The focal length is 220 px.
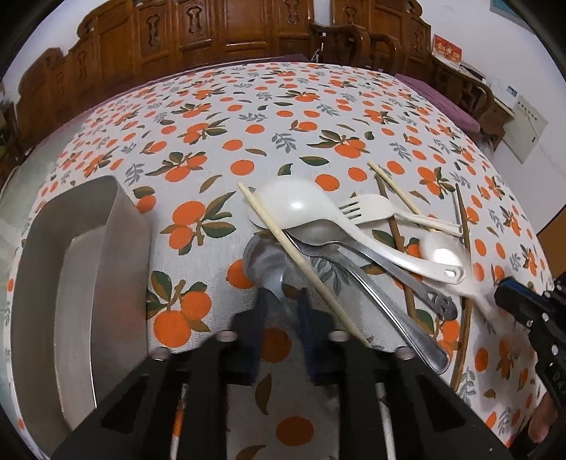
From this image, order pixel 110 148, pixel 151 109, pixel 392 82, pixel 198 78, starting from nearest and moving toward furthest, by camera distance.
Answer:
pixel 110 148
pixel 151 109
pixel 198 78
pixel 392 82

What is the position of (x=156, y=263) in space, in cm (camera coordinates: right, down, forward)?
(-9.2, 1.7, 13.9)

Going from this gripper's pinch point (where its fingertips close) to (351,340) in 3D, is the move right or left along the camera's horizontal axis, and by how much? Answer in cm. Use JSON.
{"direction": "right", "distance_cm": 2.7}

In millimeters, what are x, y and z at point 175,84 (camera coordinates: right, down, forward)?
(-234, -343, 342)

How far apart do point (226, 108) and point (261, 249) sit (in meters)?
0.232

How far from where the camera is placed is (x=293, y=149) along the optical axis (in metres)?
0.205

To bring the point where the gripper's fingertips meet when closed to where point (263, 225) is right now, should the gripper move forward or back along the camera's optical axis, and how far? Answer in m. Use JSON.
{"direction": "forward", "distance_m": 0.023}

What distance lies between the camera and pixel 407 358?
0.062 metres

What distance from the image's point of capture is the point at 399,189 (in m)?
0.178

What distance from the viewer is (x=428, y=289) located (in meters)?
0.131

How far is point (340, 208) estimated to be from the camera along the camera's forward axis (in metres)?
0.162

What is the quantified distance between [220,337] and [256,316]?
0.021 meters

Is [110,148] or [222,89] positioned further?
[222,89]

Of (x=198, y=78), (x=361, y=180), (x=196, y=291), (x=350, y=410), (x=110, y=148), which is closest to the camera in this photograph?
(x=350, y=410)

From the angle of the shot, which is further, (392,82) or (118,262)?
(392,82)

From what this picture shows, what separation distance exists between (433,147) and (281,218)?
0.869ft

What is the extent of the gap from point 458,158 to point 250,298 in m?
0.346

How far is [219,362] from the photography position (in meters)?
0.064

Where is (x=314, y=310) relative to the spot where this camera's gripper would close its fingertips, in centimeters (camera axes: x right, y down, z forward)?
(1.5, -0.2, -3.3)

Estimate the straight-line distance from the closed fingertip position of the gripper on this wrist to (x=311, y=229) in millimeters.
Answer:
48

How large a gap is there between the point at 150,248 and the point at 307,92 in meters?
0.320

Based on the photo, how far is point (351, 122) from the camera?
0.796 feet

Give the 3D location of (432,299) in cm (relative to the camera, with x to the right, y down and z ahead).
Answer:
(11.1, 4.4, 13.0)

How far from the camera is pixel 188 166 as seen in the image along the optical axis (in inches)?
7.48

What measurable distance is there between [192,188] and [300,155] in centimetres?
10.6

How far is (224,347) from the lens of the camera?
7.1 cm
